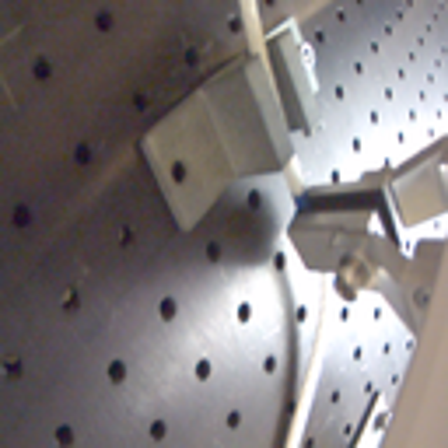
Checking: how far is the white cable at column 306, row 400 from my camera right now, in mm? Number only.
158
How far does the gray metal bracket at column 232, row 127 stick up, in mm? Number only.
29
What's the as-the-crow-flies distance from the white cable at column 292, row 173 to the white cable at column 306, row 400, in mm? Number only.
78
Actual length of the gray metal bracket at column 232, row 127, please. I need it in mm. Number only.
43
